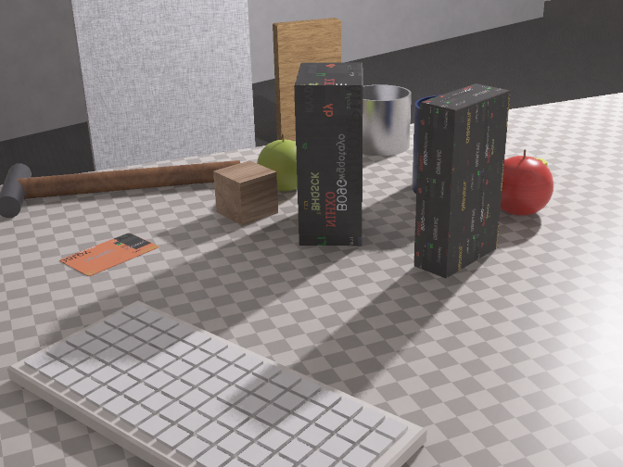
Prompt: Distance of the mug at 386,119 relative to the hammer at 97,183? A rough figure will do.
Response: 381 mm

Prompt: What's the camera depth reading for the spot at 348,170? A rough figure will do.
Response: 809 mm

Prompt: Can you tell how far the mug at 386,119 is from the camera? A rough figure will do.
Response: 1076 mm

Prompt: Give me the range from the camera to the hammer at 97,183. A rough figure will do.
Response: 979 mm

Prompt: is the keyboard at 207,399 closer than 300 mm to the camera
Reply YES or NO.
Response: NO

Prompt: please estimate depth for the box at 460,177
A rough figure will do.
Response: 740 mm

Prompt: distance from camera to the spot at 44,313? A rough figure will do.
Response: 734 mm

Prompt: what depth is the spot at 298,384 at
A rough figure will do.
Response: 598 mm

